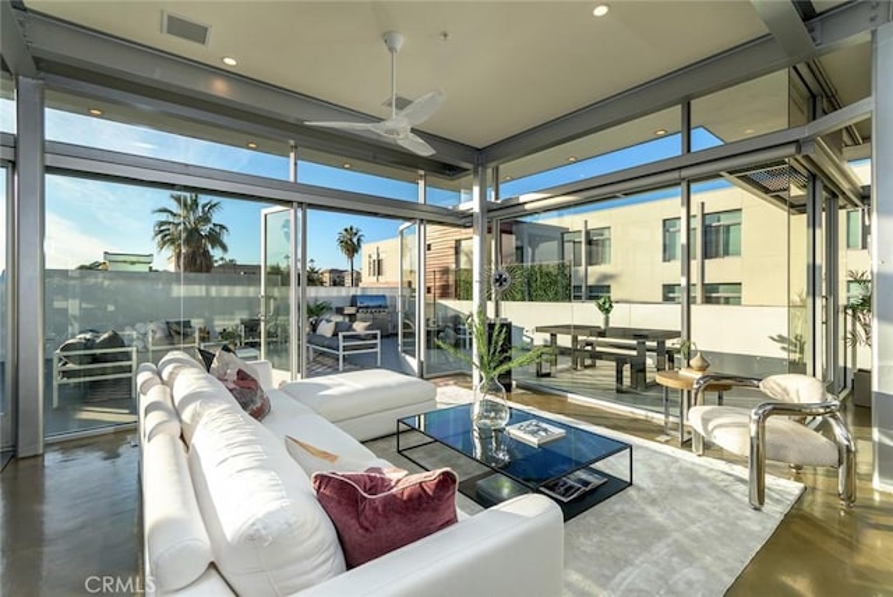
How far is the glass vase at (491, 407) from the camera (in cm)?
295.9
